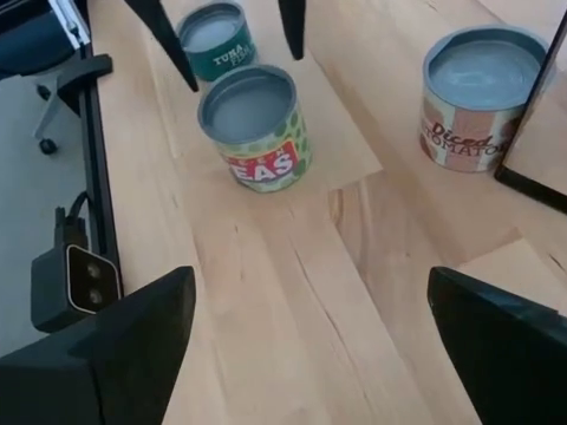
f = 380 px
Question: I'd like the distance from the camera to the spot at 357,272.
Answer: 227 mm

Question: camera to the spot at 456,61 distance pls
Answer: 217 mm

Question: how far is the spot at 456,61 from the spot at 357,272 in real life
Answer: 133 mm

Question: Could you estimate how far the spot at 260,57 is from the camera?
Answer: 339 mm

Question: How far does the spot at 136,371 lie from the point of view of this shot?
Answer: 70 mm

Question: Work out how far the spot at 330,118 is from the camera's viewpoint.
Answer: 287 mm

